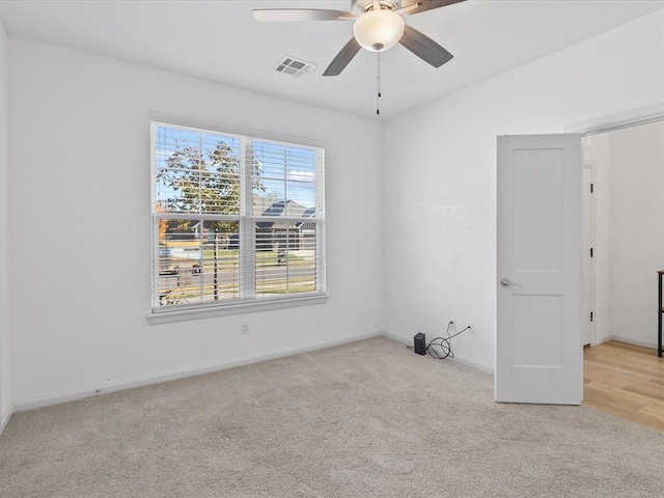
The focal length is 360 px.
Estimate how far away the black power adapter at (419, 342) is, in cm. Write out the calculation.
Opposite edges: (420, 332), (420, 355)
True size ≈ 25.5 cm
Apparent size = 355 − 332 = 23 px
Distance from the camera = focal length × true size / apparent size = 360 × 25.5 / 23 = 399.1 cm
